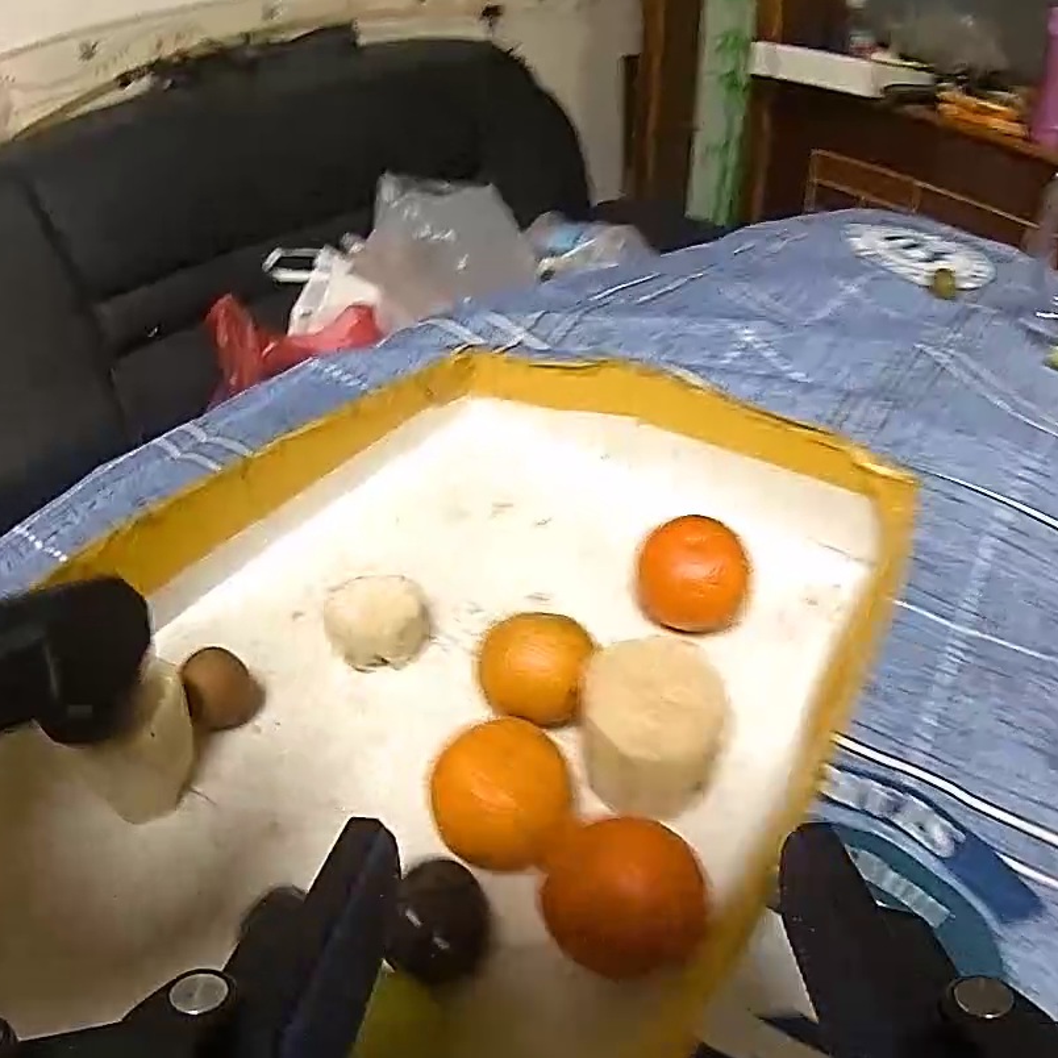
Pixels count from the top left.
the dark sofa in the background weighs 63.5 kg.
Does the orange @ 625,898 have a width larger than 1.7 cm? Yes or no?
yes
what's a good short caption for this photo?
gripper over a box of fruit
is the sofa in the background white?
no, it's black
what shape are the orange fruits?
they're round, like balls.
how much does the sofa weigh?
the sofa weighs 63.5 kg.
